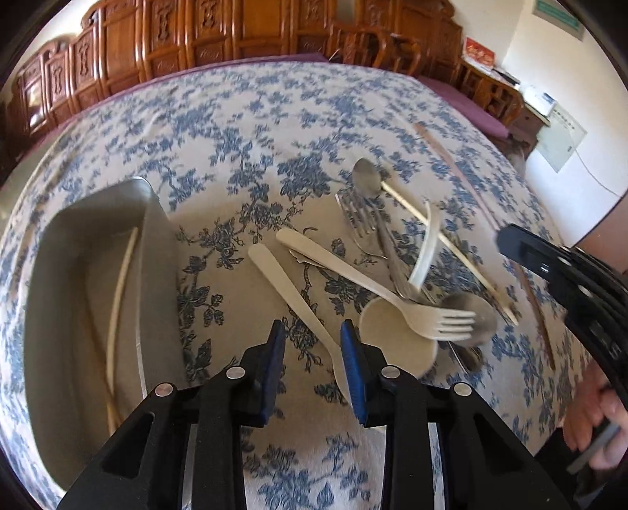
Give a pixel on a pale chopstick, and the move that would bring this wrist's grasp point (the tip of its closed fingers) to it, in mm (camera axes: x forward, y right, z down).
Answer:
(462, 259), offset (57, 134, -42)

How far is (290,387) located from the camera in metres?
0.13

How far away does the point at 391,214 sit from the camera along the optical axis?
20.5cm

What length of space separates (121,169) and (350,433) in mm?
349

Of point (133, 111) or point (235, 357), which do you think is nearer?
point (235, 357)

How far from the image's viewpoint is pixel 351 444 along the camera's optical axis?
117 mm

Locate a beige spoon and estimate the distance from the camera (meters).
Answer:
[290, 286], 0.162 meters

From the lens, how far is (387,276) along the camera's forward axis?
6.87 inches

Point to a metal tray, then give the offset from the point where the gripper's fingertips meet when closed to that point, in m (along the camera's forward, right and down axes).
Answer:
[161,274], offset (-0.006, -0.091, -0.030)

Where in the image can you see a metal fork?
(360, 219)

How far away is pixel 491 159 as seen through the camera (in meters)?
0.31

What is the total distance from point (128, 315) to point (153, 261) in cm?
6.1

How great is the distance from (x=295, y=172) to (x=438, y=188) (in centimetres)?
15.9

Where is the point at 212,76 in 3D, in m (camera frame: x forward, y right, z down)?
(0.361, -0.217, -0.406)

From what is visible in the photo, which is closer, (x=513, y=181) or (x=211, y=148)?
(x=211, y=148)

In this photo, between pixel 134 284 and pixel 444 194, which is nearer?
pixel 134 284

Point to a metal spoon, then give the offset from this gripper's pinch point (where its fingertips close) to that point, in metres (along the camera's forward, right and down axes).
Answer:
[366, 178], offset (0.084, 0.051, -0.119)

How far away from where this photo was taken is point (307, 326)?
15.1 cm

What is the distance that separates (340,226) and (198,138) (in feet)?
0.67

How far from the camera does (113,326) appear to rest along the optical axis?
126mm

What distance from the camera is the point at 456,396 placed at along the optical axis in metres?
0.06

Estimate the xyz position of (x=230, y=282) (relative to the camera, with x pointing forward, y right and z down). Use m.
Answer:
(0.159, -0.057, 0.011)

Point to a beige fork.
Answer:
(391, 297)
